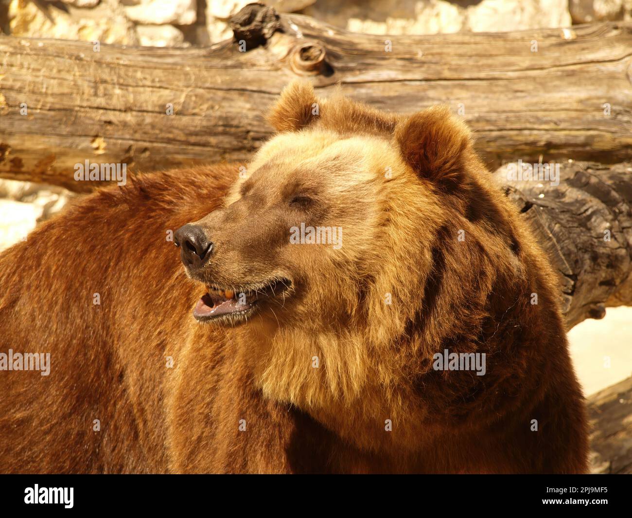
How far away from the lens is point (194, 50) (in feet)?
16.9

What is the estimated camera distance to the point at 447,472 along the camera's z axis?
3.06m

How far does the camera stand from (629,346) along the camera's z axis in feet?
25.5

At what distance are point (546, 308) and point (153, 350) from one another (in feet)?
6.20

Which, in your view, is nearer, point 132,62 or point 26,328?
point 26,328

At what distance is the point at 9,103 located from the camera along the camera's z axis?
15.1ft

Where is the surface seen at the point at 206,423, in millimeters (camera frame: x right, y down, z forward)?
(-494, 741, 3238)

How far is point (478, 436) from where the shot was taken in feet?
9.85

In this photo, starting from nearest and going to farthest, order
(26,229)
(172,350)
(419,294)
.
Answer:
1. (419,294)
2. (172,350)
3. (26,229)

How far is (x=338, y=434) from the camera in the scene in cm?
307

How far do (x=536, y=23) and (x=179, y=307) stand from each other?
574 cm

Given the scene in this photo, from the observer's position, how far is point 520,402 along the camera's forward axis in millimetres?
2943

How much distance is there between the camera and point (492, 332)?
2.88 metres

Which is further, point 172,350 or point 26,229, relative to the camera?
point 26,229

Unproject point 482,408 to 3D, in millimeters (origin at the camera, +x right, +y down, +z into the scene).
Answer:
(668, 602, 2889)

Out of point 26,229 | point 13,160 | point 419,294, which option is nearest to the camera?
point 419,294

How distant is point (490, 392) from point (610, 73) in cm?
353

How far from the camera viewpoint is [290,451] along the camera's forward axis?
3035mm

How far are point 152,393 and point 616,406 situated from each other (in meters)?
3.23

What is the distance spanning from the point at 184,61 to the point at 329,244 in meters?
2.71

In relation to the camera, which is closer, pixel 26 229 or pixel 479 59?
pixel 479 59

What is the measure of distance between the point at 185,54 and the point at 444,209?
2.89m

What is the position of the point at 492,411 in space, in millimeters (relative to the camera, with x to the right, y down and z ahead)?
(717, 619, 2912)
